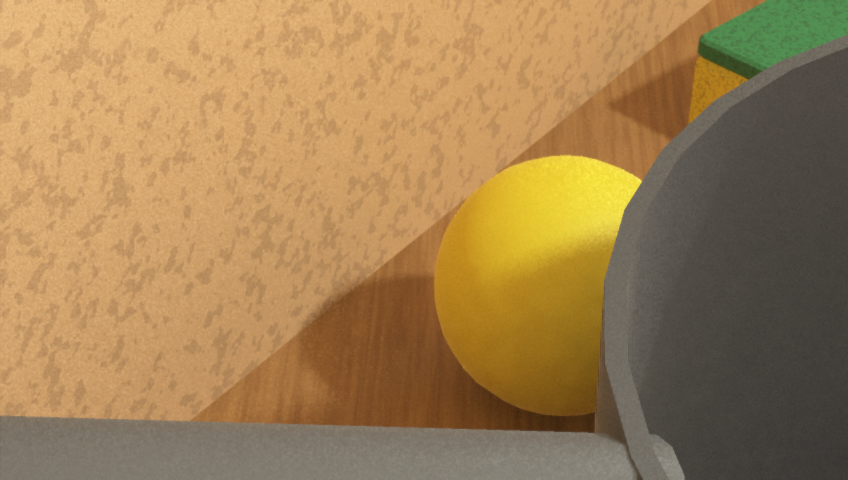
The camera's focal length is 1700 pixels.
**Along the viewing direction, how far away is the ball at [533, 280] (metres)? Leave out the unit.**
0.345

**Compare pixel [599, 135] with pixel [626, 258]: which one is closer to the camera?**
pixel [626, 258]

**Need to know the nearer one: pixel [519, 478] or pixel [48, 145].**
pixel [519, 478]

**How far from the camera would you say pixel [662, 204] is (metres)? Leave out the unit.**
0.254

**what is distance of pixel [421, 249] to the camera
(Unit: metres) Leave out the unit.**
0.430

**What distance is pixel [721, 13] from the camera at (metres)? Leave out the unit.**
0.532

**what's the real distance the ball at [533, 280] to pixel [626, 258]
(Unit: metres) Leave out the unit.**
0.110

